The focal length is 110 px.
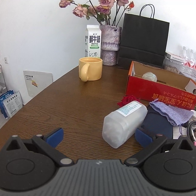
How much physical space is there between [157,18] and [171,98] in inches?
21.59

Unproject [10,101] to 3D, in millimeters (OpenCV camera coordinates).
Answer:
(-1088, 33, 1098)

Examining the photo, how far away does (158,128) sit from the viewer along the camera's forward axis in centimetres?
18.4

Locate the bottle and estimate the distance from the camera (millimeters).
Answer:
[124,122], 167 millimeters

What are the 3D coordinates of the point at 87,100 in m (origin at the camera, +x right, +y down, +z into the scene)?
(-0.030, 0.006, 0.329)

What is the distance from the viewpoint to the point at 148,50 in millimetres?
529

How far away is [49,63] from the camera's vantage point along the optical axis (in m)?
0.875

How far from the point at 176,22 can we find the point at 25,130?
0.895m

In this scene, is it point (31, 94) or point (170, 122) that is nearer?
point (170, 122)

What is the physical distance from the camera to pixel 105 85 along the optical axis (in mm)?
420

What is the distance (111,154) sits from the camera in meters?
0.183

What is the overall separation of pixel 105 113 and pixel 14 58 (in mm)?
1293

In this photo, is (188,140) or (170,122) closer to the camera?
(188,140)

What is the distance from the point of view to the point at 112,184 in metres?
0.040

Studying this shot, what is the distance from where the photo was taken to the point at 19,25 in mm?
741

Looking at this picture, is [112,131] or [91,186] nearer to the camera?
[91,186]

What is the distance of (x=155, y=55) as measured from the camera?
0.528m

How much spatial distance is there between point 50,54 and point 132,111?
0.882 meters
